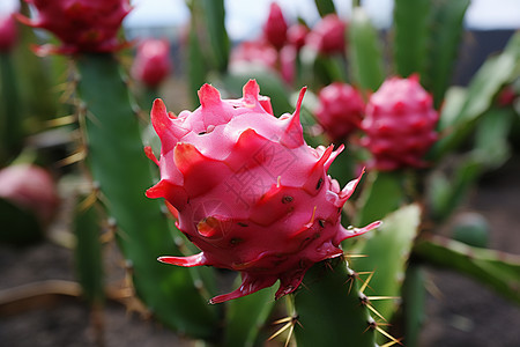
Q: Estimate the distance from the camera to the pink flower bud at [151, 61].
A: 92.2 cm
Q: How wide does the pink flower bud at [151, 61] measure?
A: 4.2 cm
